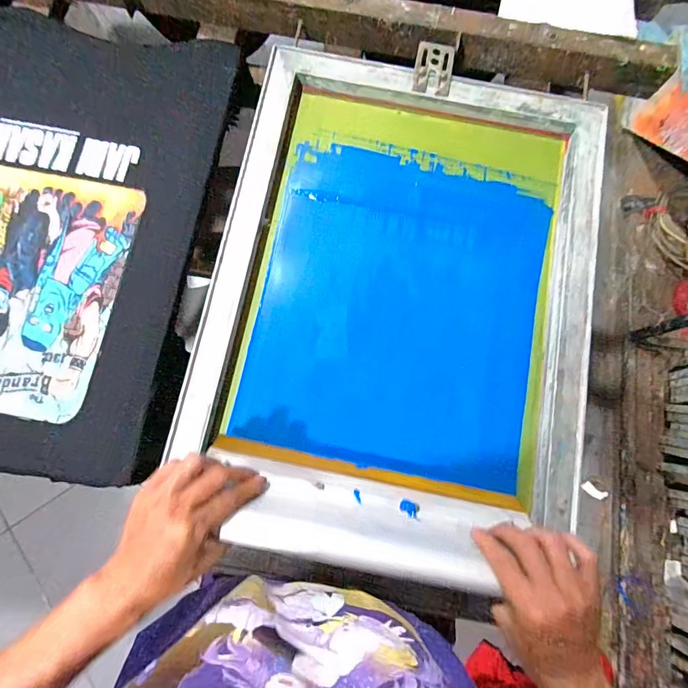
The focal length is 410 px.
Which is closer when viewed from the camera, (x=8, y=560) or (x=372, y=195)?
(x=372, y=195)

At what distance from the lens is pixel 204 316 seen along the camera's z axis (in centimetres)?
50.1

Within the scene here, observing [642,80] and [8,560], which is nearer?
[642,80]

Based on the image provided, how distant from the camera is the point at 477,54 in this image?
1.938 feet

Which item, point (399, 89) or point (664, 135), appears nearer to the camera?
point (399, 89)

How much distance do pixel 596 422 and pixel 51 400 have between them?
157.9cm

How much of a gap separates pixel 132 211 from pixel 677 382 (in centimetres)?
158.8

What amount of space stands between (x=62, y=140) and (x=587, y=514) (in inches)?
67.08

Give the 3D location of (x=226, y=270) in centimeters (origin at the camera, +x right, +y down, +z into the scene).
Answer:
(-14.6, -9.2, 51.1)

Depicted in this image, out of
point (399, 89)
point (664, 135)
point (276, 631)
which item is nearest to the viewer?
point (276, 631)

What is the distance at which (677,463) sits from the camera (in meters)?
1.229

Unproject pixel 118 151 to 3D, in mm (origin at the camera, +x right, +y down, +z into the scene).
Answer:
(-311, -265, 567)

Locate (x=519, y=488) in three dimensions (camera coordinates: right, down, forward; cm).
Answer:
(21.0, 17.3, 49.3)

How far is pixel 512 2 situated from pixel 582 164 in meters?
0.278

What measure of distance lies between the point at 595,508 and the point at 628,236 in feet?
3.261

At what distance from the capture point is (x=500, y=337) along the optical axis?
0.529 m

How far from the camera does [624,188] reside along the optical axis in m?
1.556

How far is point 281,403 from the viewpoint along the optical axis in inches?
20.38

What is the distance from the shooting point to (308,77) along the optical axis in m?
0.567

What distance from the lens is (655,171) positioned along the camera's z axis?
1453 millimetres

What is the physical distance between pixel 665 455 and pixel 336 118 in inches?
54.48

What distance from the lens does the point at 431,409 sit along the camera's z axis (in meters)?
0.523

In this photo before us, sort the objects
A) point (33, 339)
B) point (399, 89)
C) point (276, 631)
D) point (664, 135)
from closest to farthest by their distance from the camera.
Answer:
point (276, 631), point (33, 339), point (399, 89), point (664, 135)
